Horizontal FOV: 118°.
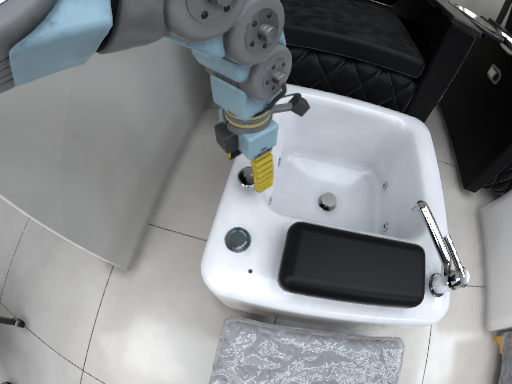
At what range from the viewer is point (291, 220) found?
18.03 inches

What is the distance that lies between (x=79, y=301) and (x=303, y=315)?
0.810 m

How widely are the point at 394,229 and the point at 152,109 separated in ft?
2.625

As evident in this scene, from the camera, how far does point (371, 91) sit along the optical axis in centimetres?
66.2

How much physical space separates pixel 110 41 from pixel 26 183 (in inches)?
16.04

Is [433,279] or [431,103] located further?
[431,103]

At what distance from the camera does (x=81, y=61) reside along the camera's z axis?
11.5cm

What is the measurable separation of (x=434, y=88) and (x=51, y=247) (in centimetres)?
152.5

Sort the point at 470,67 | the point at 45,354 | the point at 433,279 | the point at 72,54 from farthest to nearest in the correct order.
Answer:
the point at 470,67 → the point at 45,354 → the point at 433,279 → the point at 72,54

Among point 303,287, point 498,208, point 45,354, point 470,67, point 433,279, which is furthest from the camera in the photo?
point 470,67

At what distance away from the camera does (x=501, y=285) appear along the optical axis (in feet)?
1.997

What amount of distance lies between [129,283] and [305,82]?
34.72 inches

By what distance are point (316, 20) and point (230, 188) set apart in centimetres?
55.0

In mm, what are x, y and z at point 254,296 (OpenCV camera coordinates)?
(-3, 175, 391)

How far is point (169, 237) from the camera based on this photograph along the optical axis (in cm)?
83.2

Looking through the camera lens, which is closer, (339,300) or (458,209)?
(339,300)

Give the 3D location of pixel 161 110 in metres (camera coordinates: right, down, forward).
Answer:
(-0.321, -0.277, 0.773)

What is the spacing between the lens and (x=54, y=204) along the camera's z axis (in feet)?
1.322

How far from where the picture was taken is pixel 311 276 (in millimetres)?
350

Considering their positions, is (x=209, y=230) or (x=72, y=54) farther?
(x=209, y=230)

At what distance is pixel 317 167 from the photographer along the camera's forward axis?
0.813 metres

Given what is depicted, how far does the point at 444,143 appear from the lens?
1.087 meters

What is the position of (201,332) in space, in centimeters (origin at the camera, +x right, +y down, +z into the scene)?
(-17.1, 44.0, 68.2)
